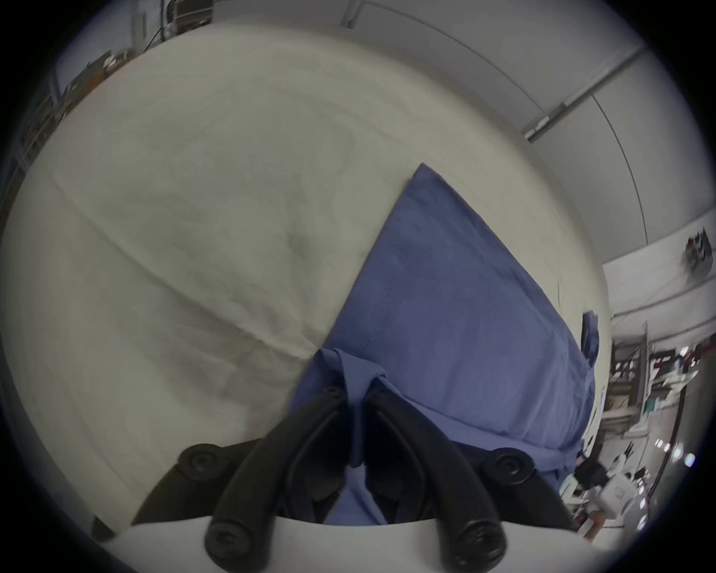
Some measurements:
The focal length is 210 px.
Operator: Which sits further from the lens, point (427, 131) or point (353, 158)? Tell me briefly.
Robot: Point (427, 131) is the more distant one.
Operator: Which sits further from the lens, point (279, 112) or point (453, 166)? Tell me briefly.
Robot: Point (453, 166) is the more distant one.
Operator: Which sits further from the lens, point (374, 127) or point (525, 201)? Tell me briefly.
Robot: Point (525, 201) is the more distant one.
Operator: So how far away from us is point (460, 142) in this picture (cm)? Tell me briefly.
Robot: Somewhere near 21.4 centimetres.
